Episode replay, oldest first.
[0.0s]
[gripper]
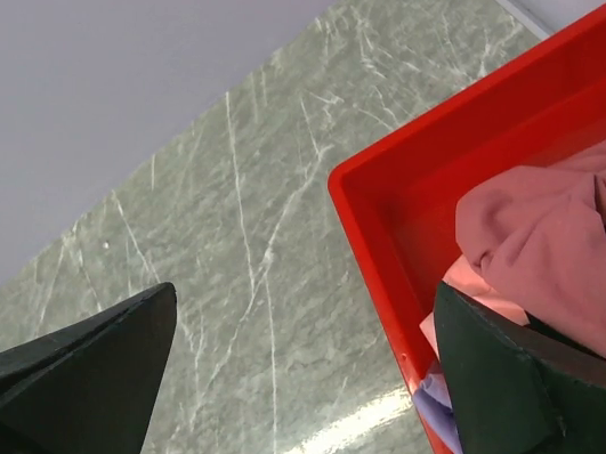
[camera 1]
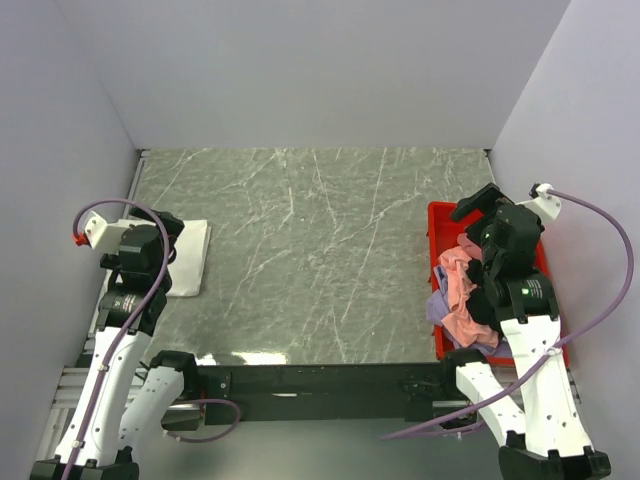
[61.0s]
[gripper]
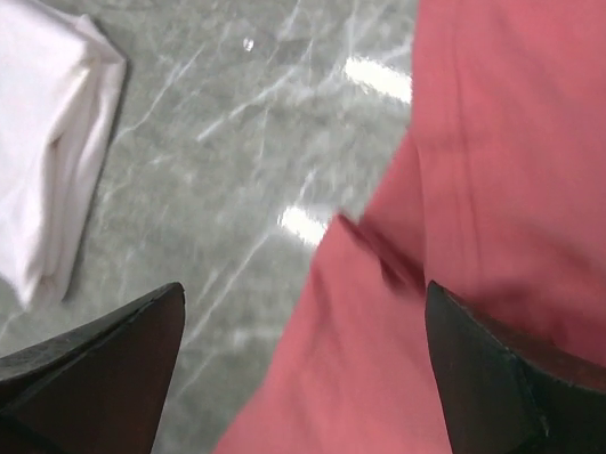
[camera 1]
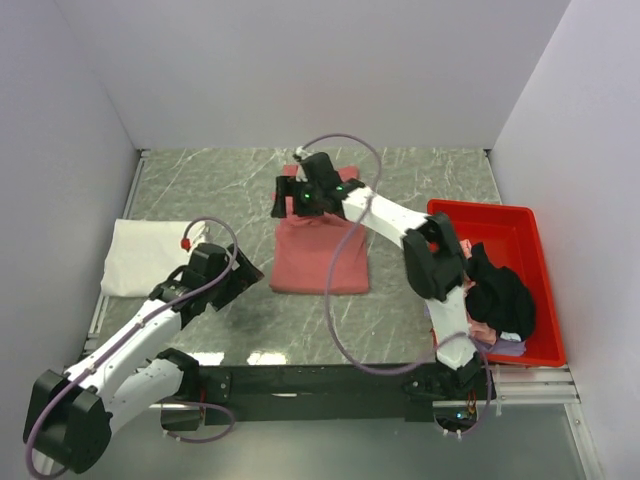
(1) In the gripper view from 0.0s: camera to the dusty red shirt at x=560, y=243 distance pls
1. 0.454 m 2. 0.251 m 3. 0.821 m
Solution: 2
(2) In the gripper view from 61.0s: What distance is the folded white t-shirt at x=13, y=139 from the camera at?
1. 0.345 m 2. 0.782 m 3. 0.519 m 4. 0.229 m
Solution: 1
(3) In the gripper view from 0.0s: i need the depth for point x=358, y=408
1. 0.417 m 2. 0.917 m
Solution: 1
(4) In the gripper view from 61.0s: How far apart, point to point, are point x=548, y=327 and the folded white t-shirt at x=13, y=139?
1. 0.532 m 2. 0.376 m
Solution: 2
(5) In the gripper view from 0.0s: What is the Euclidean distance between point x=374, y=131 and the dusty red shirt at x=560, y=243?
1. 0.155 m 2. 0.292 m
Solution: 2
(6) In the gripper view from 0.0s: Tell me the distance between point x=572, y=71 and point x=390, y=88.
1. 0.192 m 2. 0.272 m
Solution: 1
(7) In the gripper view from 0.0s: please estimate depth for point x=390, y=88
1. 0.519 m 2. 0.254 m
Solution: 1
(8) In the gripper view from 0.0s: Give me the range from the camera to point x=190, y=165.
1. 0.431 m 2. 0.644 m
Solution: 2
